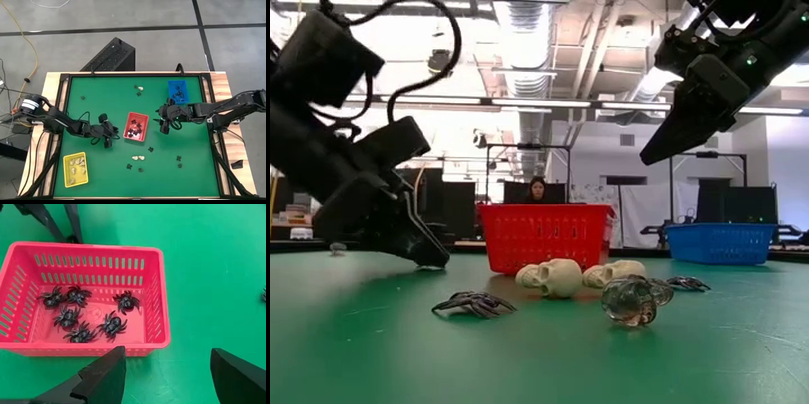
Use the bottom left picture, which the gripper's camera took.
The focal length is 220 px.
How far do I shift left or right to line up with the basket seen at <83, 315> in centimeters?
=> From here, 8.6 cm to the left.
